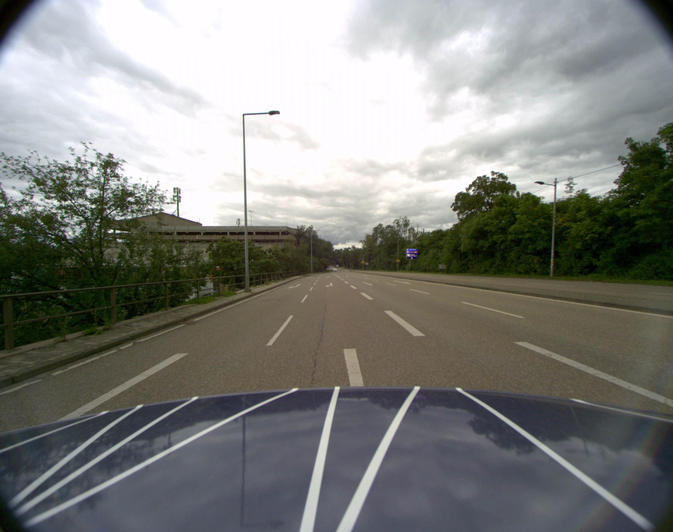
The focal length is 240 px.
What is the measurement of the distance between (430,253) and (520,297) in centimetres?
3187

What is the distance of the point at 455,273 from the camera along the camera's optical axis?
114ft

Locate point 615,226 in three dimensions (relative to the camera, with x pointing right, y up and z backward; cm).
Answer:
(1852, 277, -1574)

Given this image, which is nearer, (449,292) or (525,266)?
(449,292)

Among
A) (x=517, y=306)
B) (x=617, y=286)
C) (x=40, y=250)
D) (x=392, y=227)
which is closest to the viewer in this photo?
(x=40, y=250)

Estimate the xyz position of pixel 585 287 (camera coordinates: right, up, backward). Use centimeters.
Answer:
(1436, -109, -1372)

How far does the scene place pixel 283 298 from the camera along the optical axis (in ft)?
44.8

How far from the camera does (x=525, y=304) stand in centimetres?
924

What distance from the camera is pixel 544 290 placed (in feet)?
42.3

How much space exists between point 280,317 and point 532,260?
23.9 m

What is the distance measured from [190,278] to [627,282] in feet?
80.7

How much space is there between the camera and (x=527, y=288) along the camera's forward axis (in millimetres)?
14216

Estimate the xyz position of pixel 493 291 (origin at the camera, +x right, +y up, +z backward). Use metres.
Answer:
(8.31, -1.22, -12.63)

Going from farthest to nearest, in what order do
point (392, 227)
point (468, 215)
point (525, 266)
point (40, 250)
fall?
point (392, 227) → point (468, 215) → point (525, 266) → point (40, 250)

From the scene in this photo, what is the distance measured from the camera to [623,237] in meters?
15.0

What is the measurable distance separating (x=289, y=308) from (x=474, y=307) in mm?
7236

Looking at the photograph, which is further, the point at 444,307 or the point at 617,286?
the point at 617,286

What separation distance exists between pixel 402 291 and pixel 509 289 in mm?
5771

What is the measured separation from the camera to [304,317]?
8.10 m

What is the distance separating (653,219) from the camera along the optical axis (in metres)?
13.3

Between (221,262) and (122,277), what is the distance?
16.4 m

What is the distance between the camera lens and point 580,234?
1685cm

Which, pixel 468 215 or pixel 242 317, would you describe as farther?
pixel 468 215
